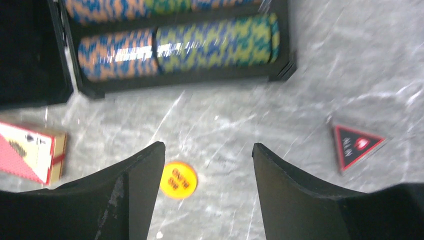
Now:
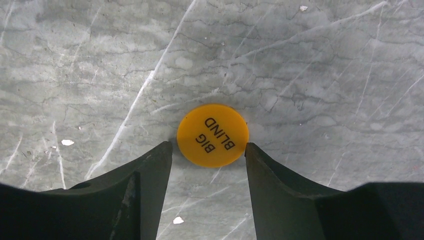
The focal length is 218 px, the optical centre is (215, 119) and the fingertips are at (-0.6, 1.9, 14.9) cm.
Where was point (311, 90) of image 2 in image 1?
[228, 156]
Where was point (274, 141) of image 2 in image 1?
[212, 184]
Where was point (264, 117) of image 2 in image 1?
[204, 170]
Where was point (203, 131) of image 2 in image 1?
[172, 176]
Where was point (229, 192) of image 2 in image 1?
[189, 217]
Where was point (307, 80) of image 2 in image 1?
[224, 151]
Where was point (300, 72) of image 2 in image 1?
[220, 147]
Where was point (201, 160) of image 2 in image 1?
[171, 194]
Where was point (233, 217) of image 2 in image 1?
[193, 236]
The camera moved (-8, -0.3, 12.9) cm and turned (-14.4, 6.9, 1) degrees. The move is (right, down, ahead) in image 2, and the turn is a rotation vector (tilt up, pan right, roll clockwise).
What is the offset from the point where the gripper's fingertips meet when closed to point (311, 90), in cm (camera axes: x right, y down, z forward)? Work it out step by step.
In image 1: (228, 156)
Lens distortion: small
Corrected for the turn = (228, 156) rotated by (14.4, -6.9, -1) degrees = (202, 101)
Parallax in x = 202 − 311 = -109 px
Pixels from centre = 202 − 215 = -13 px
Depth = (focal length × move right − pixels from centre × move ahead) ÷ parallax = (218 × (-8) − (-13) × 12.9) ÷ (-109) = (-1744 − (-167.7)) ÷ (-109) = -1576.3 ÷ (-109) = 14.5 cm
Right of the camera = (x − centre x) × depth ÷ focal length = (311 − 215) × 14.5 ÷ 218 = 6.4 cm
Down from the camera = (y − centre y) × depth ÷ focal length = (90 − 119) × 14.5 ÷ 218 = -1.9 cm
From the fingertips = (right, down, depth) − fingertips = (6.4, -1.9, 14.5) − (-0.6, 1.9, 14.9) = (7.0, -3.8, -0.4) cm
If I closed now, would that point be between the fingertips? no
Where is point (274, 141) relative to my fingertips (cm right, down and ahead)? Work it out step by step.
In image 1: (212, 184)
Lens distortion: small
Corrected for the turn = (212, 184) rotated by (14.4, -6.9, -1) degrees = (187, 128)
Parallax in x = 187 − 274 = -87 px
Pixels from centre = 187 − 215 = -28 px
Depth = (focal length × move right − pixels from centre × move ahead) ÷ parallax = (218 × (-8) − (-28) × 12.9) ÷ (-87) = (-1744 − (-361.2)) ÷ (-87) = -1382.8 ÷ (-87) = 15.9 cm
Right of the camera = (x − centre x) × depth ÷ focal length = (274 − 215) × 15.9 ÷ 218 = 4.3 cm
Down from the camera = (y − centre y) × depth ÷ focal length = (141 − 119) × 15.9 ÷ 218 = 1.6 cm
From the fingertips = (right, down, depth) − fingertips = (4.3, 1.6, 15.9) − (-0.6, 1.9, 14.9) = (4.9, -0.3, 1.0) cm
If I closed now, would that point be between the fingertips? maybe
